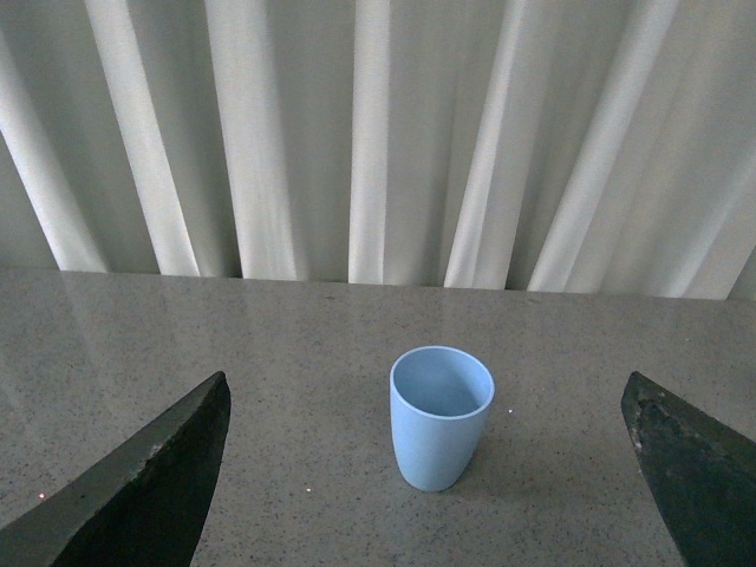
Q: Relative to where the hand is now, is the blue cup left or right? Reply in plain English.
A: The blue cup is positioned to the gripper's right.
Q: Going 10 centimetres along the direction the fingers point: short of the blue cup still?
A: Yes.
